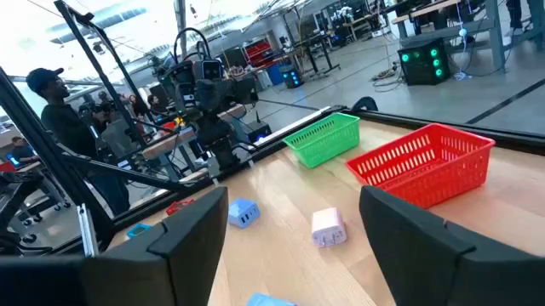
[request] In the camera view, which side of the white charger block at (328, 225), right or left, faces toward the gripper?
[reply] left
[request] Seen from the wrist camera, if the white charger block at (328, 225) were carried over to a box held by the gripper, which way would the white charger block at (328, 225) move, right or left?
[reply] left
[request] To centre the red basket at (407, 162) in the photo, should the camera be panned right or left?
[reply] right
